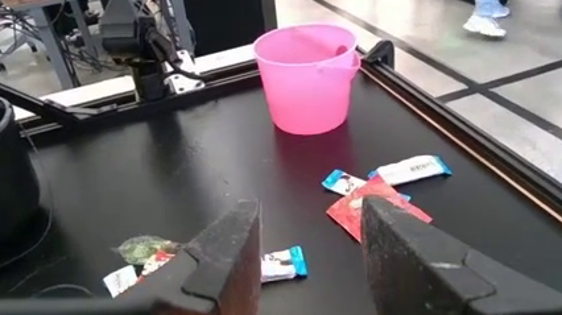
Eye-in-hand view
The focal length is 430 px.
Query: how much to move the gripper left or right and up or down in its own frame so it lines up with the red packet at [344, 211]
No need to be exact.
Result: 71mm right, then 176mm down
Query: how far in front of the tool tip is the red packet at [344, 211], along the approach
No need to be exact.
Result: 318mm
